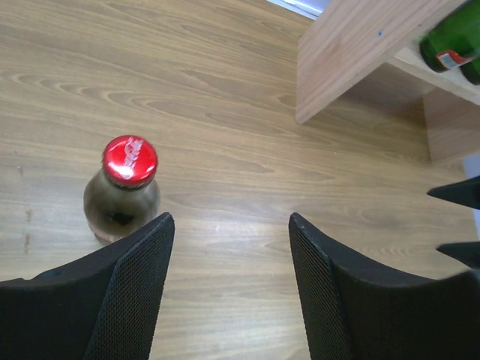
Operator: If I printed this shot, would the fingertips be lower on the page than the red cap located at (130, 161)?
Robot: yes
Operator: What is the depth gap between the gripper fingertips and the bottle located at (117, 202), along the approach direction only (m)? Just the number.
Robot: 0.03
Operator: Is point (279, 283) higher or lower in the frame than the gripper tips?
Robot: lower
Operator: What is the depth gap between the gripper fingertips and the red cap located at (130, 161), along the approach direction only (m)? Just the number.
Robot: 0.02
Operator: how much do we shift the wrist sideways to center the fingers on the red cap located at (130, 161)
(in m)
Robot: left: 0.05
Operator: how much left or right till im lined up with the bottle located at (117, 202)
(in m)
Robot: left: 0.07
